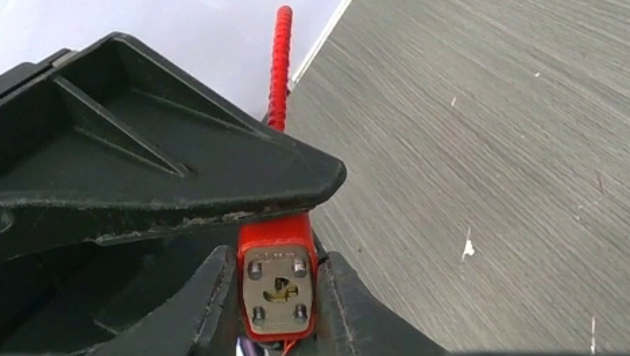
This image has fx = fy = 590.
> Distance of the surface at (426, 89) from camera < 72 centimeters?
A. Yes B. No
A.
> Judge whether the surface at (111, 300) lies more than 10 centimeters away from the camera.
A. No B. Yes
B.
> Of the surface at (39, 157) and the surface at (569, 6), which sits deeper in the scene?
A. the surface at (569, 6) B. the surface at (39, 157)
A.
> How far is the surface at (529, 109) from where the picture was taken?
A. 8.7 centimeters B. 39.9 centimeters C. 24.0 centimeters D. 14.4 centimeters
B.
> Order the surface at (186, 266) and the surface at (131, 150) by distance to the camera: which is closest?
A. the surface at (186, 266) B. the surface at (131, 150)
B.
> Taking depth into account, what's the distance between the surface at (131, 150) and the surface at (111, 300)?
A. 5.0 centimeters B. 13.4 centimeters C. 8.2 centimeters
A.
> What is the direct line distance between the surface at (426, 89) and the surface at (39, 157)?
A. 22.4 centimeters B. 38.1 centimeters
B.
